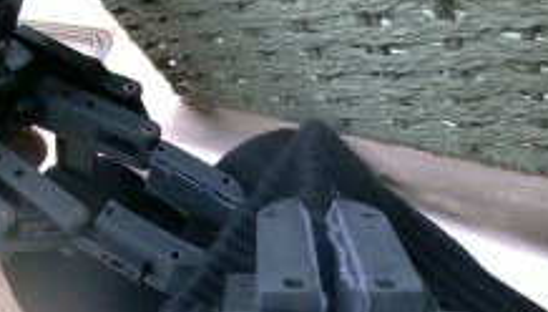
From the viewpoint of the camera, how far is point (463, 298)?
125mm

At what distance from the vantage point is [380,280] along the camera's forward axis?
0.079 m

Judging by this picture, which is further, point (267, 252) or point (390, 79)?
point (390, 79)

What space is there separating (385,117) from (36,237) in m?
0.124

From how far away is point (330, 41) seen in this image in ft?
0.585

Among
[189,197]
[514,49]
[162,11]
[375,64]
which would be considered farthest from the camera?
[162,11]

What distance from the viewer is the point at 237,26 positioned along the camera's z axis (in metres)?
0.204

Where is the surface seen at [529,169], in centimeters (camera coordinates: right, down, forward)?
(7.8, 0.4, 16.8)

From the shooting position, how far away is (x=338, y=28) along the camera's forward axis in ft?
0.561

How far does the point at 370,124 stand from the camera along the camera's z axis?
0.659 feet

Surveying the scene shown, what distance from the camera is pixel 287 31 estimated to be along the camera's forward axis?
7.36 inches

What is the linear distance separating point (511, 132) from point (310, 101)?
7.8 centimetres

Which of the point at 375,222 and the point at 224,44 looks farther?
the point at 224,44

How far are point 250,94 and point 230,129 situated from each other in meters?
0.024

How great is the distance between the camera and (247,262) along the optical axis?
0.139 m

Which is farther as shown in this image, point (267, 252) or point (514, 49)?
point (514, 49)

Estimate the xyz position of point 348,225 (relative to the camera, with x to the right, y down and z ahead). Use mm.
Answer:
(14, 13, 100)

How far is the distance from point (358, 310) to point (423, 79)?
104 millimetres

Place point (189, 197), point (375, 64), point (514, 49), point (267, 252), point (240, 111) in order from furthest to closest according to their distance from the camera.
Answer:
point (240, 111) > point (189, 197) > point (375, 64) > point (514, 49) > point (267, 252)

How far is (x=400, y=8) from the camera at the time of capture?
14.9 centimetres

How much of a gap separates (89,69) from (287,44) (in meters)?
0.083

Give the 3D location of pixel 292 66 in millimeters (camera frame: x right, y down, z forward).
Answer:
(7, -32, 203)
